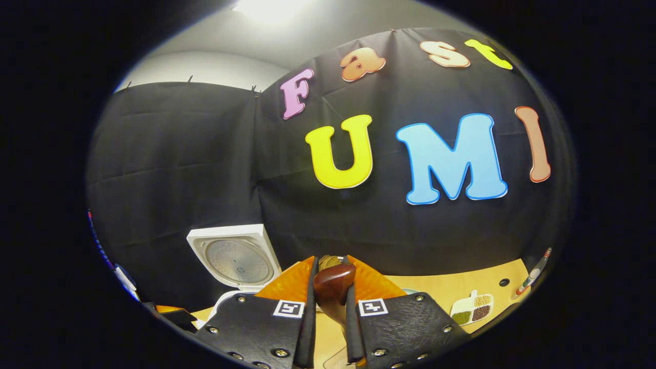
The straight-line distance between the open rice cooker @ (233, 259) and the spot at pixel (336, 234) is 47 cm.
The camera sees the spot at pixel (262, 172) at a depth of 96 cm.
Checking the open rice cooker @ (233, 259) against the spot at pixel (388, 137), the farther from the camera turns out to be the spot at pixel (388, 137).
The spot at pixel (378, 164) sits 56 cm from the camera.
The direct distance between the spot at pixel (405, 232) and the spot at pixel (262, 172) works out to 87 cm.
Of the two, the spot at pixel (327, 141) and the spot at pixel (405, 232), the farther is the spot at pixel (327, 141).
